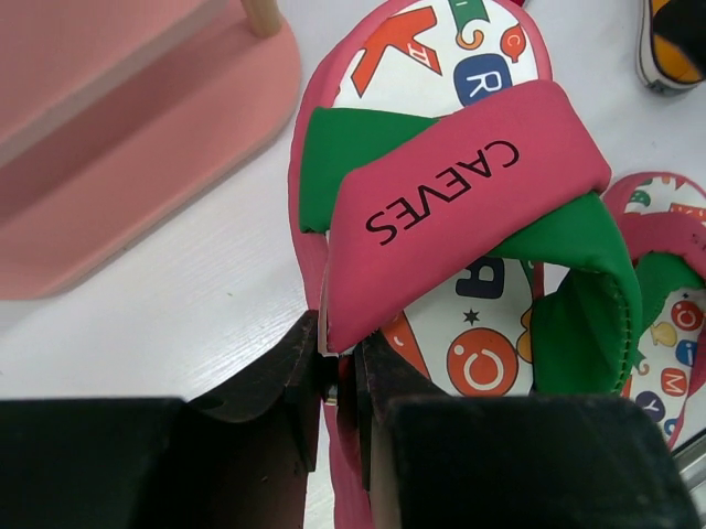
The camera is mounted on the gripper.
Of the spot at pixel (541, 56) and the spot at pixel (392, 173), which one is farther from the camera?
The spot at pixel (541, 56).
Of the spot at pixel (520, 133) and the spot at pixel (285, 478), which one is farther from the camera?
The spot at pixel (520, 133).
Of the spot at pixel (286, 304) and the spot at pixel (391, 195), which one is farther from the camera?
The spot at pixel (286, 304).
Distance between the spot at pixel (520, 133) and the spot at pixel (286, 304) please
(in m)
0.316 metres.
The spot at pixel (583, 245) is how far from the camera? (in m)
0.112 metres.
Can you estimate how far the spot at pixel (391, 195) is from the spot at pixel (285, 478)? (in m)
0.079 metres.
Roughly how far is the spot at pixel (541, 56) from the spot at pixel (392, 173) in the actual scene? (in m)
0.087 metres.
